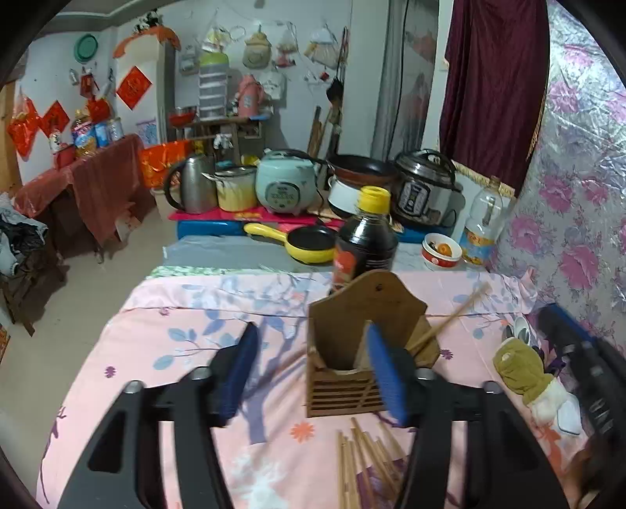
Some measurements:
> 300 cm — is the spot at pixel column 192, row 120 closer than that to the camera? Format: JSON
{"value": true}
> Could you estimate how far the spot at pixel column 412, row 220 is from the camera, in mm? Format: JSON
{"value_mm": 818}
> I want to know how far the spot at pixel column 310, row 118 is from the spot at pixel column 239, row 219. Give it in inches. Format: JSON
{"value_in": 66.1}
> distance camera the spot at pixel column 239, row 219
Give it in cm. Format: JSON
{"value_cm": 81.0}
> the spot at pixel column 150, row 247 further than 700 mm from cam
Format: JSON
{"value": true}
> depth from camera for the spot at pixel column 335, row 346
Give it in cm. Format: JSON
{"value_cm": 28.3}
